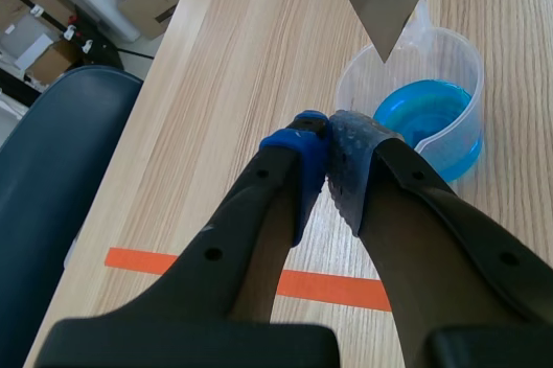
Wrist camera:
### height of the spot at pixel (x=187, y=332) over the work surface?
0.255 meters

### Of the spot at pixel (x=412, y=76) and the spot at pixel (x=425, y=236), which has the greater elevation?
The spot at pixel (x=425, y=236)

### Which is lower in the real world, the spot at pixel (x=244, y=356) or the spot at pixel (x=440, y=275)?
The spot at pixel (x=440, y=275)

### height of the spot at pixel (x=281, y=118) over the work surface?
0.000 meters

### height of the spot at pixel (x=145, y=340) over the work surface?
0.257 meters

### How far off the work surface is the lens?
0.294 meters

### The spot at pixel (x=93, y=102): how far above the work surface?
0.032 meters

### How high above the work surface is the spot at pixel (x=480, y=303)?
0.219 meters

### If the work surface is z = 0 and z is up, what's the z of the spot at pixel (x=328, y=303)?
0.000 meters

